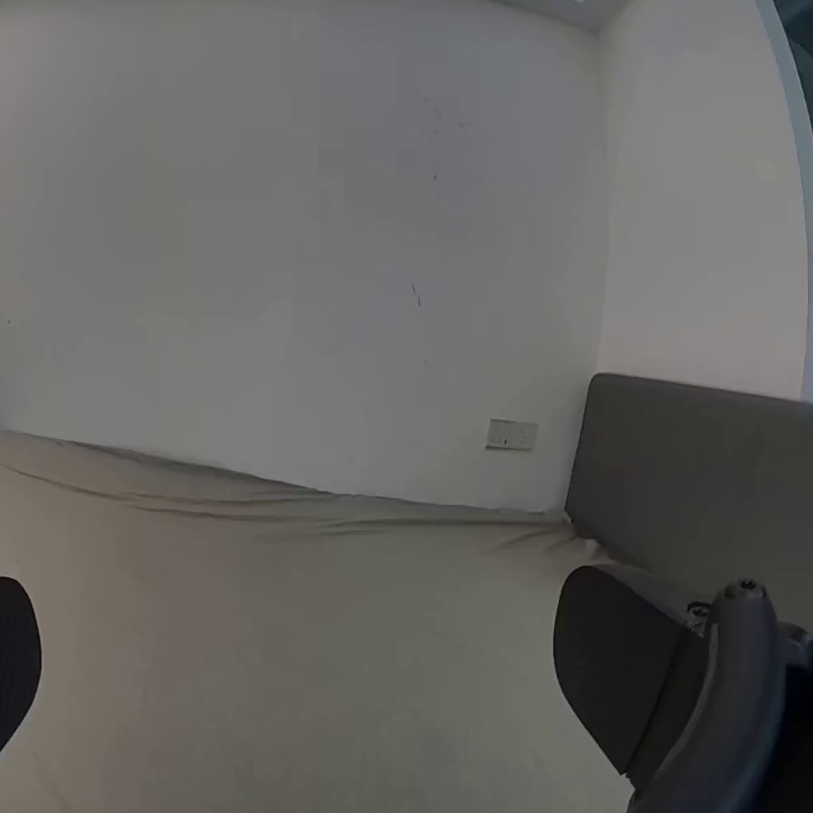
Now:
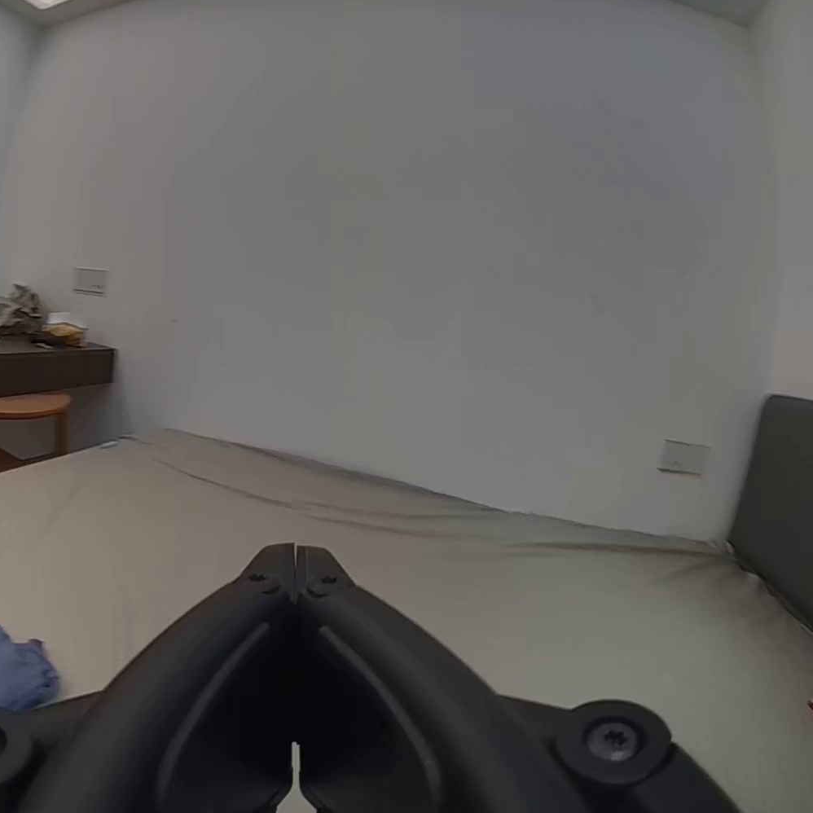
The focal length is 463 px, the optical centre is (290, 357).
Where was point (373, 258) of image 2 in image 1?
[196, 256]
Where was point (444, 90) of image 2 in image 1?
[274, 93]
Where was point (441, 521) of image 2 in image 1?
[267, 507]
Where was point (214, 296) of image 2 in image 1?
[46, 296]
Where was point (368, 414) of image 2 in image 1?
[195, 407]
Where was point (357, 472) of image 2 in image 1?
[189, 464]
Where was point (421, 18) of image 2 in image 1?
[261, 22]
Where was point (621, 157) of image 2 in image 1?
[444, 157]
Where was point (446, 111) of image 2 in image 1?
[274, 113]
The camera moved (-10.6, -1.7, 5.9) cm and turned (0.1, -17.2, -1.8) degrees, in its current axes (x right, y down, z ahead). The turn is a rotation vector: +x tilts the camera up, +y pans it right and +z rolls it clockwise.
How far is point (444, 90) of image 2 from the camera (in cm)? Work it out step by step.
In image 1: (274, 93)
Lens distortion: too large to triangulate
Depth ≈ 126.9 cm
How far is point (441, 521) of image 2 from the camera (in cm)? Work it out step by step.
In image 1: (267, 507)
Lens distortion: too large to triangulate
Depth ≈ 112.4 cm
